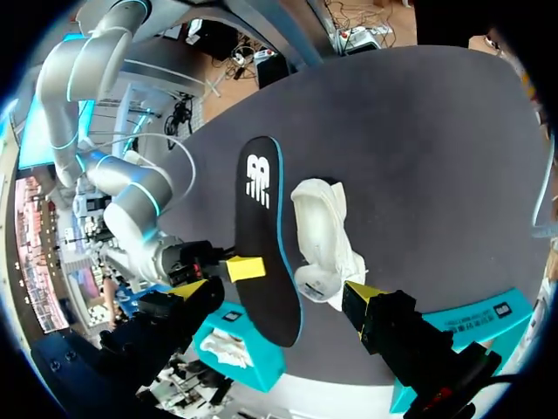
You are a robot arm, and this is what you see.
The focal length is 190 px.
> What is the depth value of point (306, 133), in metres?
Estimated at 0.392 metres.
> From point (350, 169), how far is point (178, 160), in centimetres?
Roughly 66.3 centimetres in a straight line.
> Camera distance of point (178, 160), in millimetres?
The camera is 673 millimetres from point (178, 160).
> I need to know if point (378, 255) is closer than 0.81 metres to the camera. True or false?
True.
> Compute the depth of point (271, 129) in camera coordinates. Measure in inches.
That's 17.2 inches.
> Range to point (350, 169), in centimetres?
Its depth is about 35.6 centimetres.
